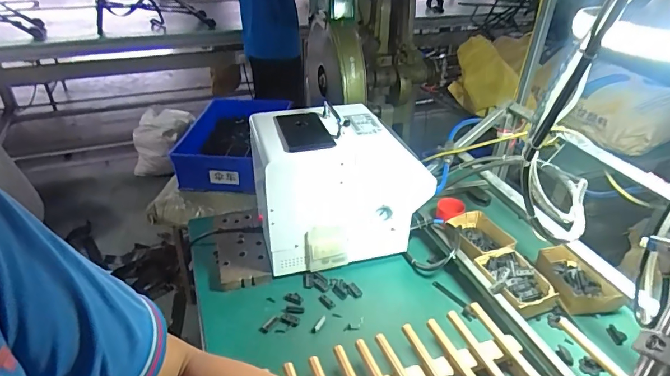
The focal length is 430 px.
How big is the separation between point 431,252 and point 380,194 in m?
0.229

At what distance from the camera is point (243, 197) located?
5.061ft

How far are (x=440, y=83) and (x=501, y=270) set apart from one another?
0.807 m

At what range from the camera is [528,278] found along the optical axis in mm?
837

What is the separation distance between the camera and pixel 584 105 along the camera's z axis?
1.471m

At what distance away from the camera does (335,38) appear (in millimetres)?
1323

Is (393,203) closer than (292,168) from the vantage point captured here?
No

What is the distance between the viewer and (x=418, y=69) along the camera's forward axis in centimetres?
149.4

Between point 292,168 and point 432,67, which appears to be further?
point 432,67

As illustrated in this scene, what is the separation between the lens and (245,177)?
1.534m

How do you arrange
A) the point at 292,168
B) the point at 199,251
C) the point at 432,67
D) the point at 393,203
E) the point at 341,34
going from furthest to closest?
the point at 432,67 > the point at 341,34 > the point at 199,251 > the point at 393,203 > the point at 292,168

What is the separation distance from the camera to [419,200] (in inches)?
35.73

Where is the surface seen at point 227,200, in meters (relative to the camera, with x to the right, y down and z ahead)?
(-0.386, 0.045, 1.539)

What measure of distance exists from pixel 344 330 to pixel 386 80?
94.9cm

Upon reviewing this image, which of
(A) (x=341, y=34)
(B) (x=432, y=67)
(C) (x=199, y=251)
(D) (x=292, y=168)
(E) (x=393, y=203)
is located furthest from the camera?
(B) (x=432, y=67)

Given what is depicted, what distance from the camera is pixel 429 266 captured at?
0.929 metres

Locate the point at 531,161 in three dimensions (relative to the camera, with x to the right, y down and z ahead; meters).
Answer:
(0.210, -0.028, 0.458)

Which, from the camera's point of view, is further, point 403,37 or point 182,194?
point 182,194

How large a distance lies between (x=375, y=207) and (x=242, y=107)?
1319 mm

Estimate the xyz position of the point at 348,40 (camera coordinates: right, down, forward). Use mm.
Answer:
(42, -449, 1307)

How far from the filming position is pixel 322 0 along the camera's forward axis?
236.3 centimetres

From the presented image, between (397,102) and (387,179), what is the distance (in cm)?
72.7

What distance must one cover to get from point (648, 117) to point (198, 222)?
1.402 meters
